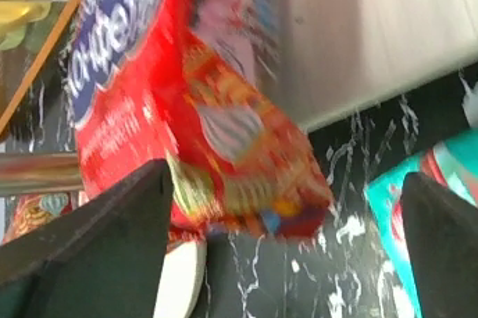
With the gripper as reference, the red bag at x=156, y=95 sits to the left.
The distance between the camera and the red bag at x=156, y=95 comes out to 15.8 centimeters.
